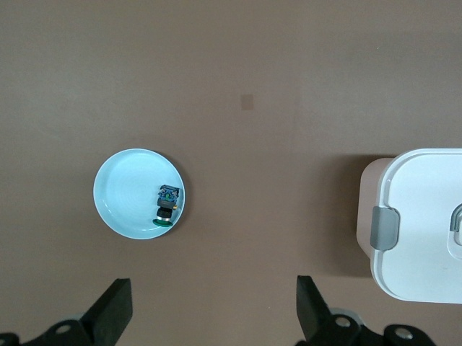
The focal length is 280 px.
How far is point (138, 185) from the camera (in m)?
0.57
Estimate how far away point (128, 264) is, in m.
0.59
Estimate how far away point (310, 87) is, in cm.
53.3
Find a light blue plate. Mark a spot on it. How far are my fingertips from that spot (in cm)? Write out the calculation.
Where the fingertips would meet: pixel (215, 281), depth ≈ 16.4 cm
Light blue plate: pixel (128, 180), depth ≈ 56.9 cm
Ahead = object depth - fingertip depth = 56.9 - 16.4 = 40.5 cm
Right of the fingertips ≈ -20.2 cm
Down from the fingertips ≈ -5.3 cm
Distance = √(ahead² + right² + down²) = √(40.5² + (-20.2)² + (-5.3)²) = 45.6 cm
